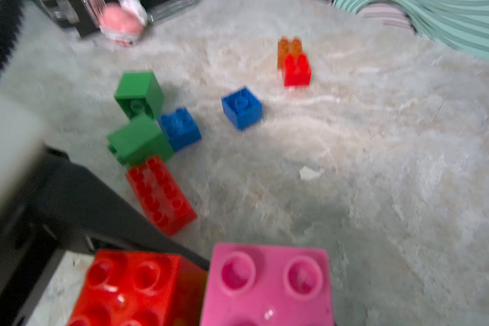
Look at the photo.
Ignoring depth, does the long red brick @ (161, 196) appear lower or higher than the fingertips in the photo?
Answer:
higher
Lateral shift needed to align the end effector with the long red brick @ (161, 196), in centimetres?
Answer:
8.7 centimetres left
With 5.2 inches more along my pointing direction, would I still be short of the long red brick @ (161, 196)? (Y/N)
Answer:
N
